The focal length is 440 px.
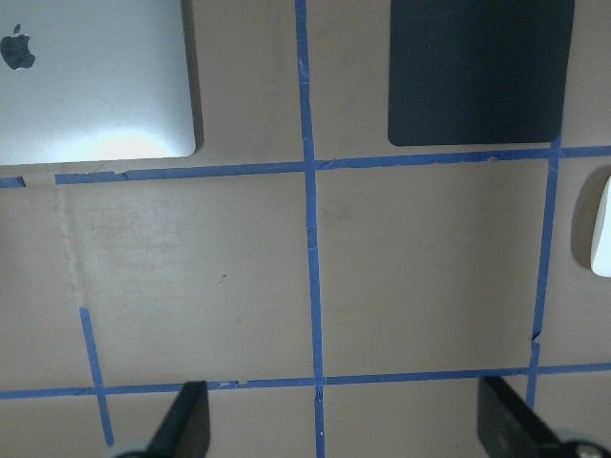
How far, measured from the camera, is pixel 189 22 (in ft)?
1.297

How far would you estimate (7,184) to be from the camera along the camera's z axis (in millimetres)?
436

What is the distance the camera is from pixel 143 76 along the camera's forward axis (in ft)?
1.323

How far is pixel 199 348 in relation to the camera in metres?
0.484

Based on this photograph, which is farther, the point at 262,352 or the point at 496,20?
the point at 262,352

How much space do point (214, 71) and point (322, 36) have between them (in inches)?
4.06

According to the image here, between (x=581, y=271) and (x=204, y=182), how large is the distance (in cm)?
39.7

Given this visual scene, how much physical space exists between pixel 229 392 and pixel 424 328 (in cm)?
22.7

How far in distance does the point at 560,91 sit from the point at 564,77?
0.012 metres

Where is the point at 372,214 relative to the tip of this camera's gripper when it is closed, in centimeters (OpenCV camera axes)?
(5.4, -7.2, 28.4)

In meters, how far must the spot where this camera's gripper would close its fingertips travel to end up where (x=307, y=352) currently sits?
0.334

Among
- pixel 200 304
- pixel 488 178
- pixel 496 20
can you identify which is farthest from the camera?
pixel 200 304

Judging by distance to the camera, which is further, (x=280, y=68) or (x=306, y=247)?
(x=306, y=247)

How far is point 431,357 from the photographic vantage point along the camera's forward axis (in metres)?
0.487

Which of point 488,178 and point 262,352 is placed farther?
point 262,352

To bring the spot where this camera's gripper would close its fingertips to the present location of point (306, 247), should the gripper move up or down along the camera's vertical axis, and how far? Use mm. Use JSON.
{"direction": "up", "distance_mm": 39}

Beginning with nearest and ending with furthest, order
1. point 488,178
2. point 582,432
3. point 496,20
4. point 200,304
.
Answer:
point 496,20 < point 488,178 < point 200,304 < point 582,432

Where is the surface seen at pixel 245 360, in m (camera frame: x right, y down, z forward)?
(-0.068, 0.144, 0.488)

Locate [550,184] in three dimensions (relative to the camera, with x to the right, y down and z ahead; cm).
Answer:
(23.9, -4.4, 43.6)

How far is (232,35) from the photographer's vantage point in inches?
15.77

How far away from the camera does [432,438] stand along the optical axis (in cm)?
51.5

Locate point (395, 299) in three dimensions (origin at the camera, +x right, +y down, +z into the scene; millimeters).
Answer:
(93, 74, 468)

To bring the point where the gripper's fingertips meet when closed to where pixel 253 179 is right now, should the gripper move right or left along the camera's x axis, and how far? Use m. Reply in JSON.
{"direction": "left", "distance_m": 0.065}

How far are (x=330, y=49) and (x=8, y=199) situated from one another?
0.348 metres

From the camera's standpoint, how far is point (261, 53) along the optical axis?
405 mm

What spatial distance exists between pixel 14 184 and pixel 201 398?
405 mm

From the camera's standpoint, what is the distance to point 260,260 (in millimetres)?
457
